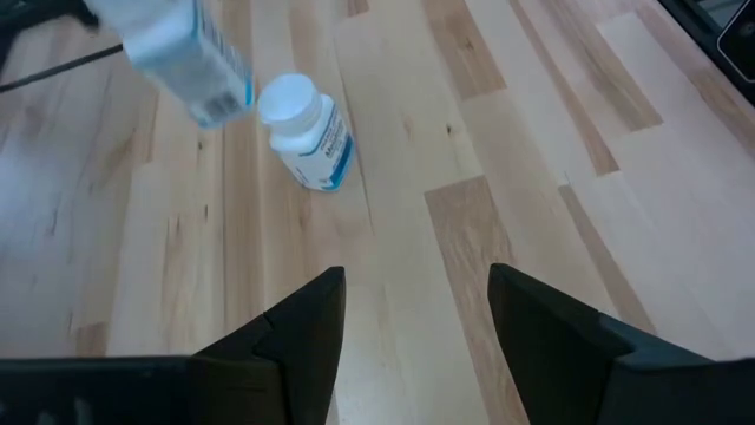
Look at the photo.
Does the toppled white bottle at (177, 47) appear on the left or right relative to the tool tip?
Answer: Left.
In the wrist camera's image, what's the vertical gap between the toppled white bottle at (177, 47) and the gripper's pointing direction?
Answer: Up by 2.7 inches.
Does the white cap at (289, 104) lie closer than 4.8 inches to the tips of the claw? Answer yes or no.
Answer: No.
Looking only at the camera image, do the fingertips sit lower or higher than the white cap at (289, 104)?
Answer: Lower.
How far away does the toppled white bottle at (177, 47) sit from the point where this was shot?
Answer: ~7.1 inches.
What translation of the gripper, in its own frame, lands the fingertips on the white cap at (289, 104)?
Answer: Left by 2.7 inches, up by 1.6 inches and forward by 6.0 inches.
